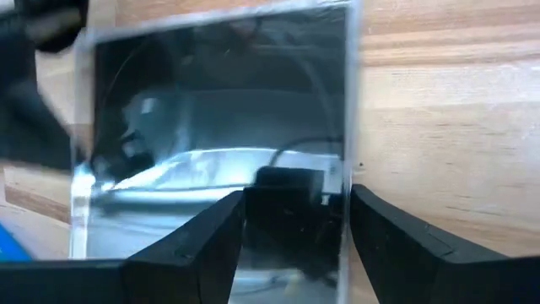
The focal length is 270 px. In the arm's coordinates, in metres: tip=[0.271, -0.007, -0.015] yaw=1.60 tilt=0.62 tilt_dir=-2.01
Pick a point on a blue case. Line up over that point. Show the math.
Blue case: pixel (13, 252)
Going straight down, the gripper lands at: (322, 188)
Gap right in the image ~ -0.287 m
Gap up in the image ~ -0.088 m
Image right, in the arm's axes = (cos(yaw), sin(yaw)) = (cos(1.60), sin(1.60)) = (-0.029, 1.000)
Image up, in the arm's axes = (-sin(yaw), cos(yaw)) = (-1.000, -0.029)
Move = gap right * image right + gap up * image up = -0.287 * (-0.029, 1.000) + (-0.088) * (-1.000, -0.029) = (0.096, -0.284) m
Goal = tip + move = (0.271, -0.007) + (0.096, -0.284) = (0.367, -0.291) m
Length of the move = sqrt(0.096**2 + (-0.284)**2) = 0.300 m
Lined up to begin with (within 0.02 m)? 0.300 >= 0.02, so no
